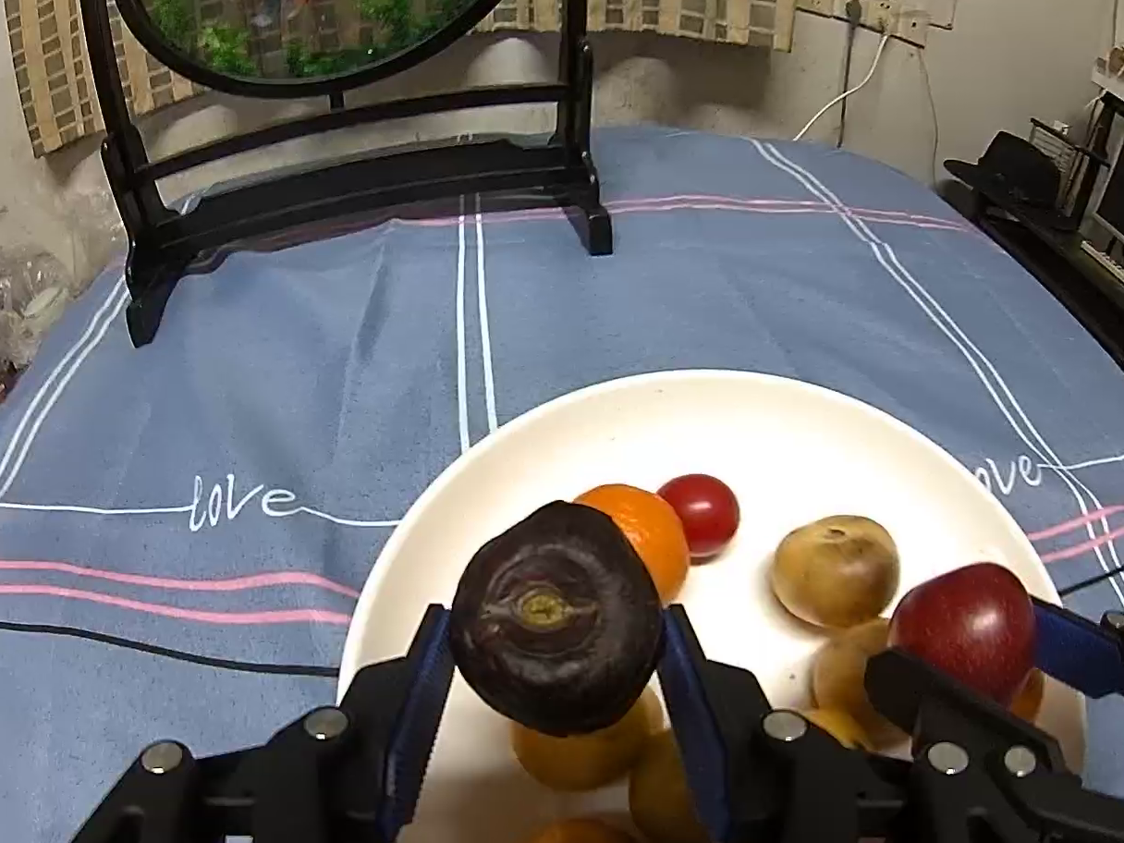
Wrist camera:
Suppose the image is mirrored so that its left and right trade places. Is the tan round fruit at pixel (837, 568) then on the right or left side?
left
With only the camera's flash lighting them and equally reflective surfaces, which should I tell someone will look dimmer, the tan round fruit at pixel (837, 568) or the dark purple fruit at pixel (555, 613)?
the tan round fruit
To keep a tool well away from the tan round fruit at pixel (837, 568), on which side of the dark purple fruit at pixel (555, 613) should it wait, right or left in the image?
left
